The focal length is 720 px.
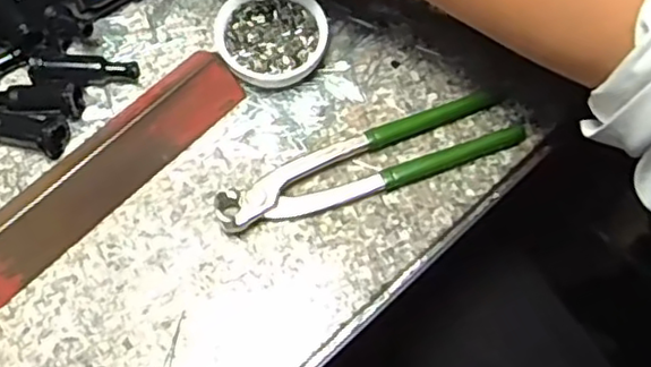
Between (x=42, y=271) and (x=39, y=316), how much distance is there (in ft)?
0.087

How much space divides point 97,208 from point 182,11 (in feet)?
0.517

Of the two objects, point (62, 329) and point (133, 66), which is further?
point (133, 66)

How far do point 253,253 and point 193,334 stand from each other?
0.189 ft

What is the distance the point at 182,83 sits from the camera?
0.457 metres

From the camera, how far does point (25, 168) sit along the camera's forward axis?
0.458m

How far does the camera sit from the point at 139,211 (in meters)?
0.448

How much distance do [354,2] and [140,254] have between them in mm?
227

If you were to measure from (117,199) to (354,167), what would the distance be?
14.8cm

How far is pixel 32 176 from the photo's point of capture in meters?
0.457

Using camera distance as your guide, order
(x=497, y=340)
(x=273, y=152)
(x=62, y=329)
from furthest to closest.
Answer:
(x=497, y=340)
(x=273, y=152)
(x=62, y=329)

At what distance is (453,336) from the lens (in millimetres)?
569

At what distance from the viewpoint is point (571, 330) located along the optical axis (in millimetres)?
590

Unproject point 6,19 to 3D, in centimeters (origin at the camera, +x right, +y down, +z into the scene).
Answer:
(-20.6, -10.6, 46.3)

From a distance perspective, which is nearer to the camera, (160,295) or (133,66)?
(160,295)

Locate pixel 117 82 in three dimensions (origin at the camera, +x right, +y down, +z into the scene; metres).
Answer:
(-0.139, -0.068, 0.482)

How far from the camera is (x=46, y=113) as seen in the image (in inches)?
18.05

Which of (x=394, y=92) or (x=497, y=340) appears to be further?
(x=497, y=340)

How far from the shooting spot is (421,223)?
1.470 ft

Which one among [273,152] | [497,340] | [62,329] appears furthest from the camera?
[497,340]

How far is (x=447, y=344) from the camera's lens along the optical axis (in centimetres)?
56.8

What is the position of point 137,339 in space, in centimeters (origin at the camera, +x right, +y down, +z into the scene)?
(-10.7, 8.8, 41.8)

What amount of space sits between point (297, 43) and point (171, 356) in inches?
8.29
